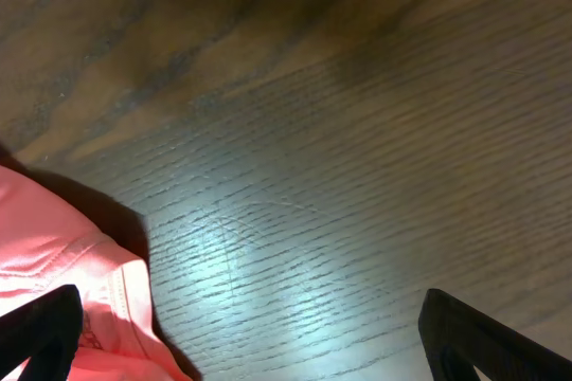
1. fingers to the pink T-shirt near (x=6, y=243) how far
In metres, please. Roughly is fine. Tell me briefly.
That's about 0.11 metres.
